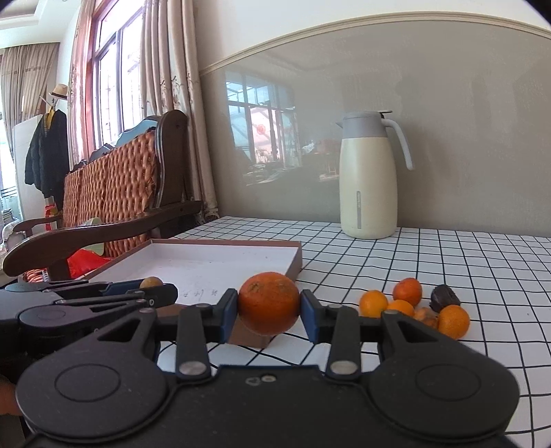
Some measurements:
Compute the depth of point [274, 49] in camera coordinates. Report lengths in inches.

Measured from the camera, point [274, 49] is 25.0 in away.

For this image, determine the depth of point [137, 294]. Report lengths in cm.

Relative to the camera, point [137, 294] sits at a depth of 16.3 cm.

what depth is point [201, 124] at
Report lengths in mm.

In camera coordinates, point [201, 124] has a depth of 826 mm.

